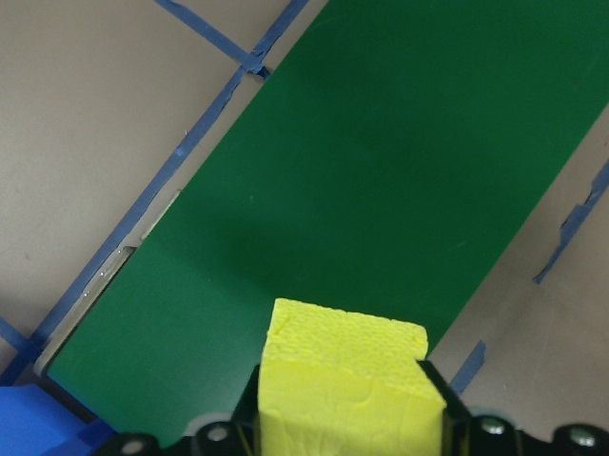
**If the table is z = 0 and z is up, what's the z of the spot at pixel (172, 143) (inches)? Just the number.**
0.0

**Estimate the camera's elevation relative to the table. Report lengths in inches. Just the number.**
11.6

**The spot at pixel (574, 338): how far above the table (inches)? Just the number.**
0.0

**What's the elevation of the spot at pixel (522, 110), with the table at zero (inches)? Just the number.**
2.9

